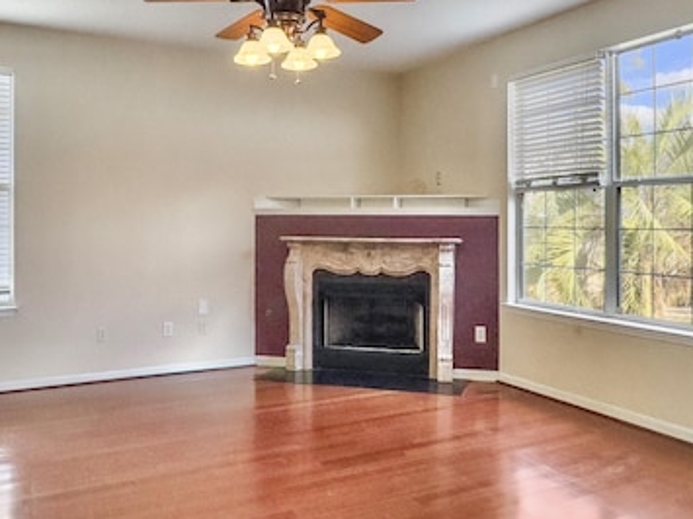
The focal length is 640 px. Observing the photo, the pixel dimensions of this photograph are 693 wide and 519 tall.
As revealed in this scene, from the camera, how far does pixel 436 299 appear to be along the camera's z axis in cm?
529

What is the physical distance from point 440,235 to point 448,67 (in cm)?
161

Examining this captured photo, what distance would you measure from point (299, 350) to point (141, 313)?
1366 millimetres

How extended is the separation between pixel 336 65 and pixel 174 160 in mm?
1790

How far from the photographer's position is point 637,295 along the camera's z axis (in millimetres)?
4133

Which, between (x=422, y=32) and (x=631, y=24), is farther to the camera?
(x=422, y=32)

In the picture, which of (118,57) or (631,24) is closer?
(631,24)

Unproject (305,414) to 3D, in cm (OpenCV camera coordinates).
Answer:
(-27, 104, 439)

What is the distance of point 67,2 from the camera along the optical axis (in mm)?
4361

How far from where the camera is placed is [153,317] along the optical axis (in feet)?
18.1

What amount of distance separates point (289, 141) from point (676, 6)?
3.43 m

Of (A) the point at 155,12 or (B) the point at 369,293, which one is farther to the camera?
(B) the point at 369,293

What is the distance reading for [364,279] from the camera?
219 inches

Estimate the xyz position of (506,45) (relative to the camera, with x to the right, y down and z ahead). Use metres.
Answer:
(1.30, -1.73, 5.01)

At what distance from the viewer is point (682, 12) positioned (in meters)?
3.66

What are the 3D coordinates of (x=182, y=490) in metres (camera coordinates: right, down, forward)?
(-0.78, 1.11, 3.17)

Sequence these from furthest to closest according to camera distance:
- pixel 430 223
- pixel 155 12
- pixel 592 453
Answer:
pixel 430 223 → pixel 155 12 → pixel 592 453

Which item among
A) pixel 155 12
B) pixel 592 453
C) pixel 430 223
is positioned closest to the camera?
pixel 592 453

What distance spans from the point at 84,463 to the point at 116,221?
233 centimetres

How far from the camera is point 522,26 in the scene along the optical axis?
4.78m

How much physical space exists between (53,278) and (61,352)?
59cm

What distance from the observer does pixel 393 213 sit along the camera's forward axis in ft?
17.8

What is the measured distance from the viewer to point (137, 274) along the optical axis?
5446 millimetres
